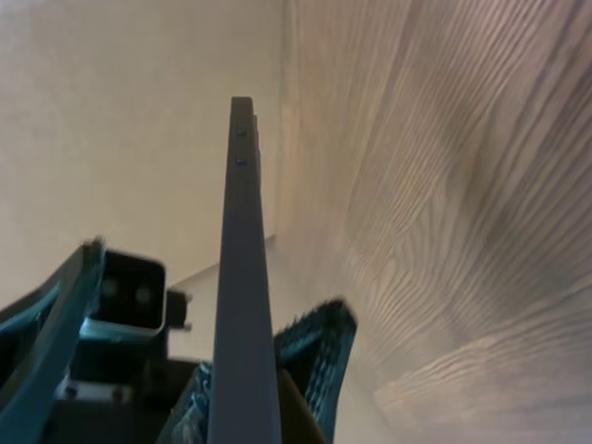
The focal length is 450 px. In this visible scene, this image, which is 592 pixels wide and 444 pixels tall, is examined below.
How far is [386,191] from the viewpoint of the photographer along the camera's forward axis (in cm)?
48.3

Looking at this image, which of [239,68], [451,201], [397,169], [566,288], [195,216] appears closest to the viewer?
[566,288]

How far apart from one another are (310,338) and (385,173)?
1.019 feet

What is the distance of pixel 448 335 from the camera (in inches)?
20.10

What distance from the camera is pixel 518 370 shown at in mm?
427

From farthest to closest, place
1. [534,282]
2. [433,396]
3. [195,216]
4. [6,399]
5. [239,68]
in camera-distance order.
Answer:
[195,216]
[433,396]
[239,68]
[534,282]
[6,399]

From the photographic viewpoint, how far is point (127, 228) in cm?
65.9

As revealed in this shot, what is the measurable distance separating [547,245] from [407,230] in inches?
6.49

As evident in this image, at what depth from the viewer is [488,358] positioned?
0.463 m

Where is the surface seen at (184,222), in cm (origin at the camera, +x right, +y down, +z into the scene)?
(-18.6, 0.0, 73.5)

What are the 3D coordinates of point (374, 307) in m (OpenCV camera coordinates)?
(0.112, 0.125, 0.666)

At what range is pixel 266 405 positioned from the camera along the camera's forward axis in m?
0.065

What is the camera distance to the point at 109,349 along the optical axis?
0.676 ft

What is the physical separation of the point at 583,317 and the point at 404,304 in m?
0.255

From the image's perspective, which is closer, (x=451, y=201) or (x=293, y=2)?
(x=451, y=201)

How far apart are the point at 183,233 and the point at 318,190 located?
26.5 cm

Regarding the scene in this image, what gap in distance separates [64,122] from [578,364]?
508mm

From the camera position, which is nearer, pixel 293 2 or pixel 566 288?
pixel 566 288

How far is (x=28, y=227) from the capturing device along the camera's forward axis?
534mm

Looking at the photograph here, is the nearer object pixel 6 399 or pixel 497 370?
pixel 6 399

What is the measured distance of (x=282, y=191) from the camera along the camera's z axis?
0.789 meters

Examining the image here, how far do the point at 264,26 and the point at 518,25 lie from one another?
0.973 feet

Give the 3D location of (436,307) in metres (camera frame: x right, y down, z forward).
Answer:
(0.152, 0.094, 0.505)
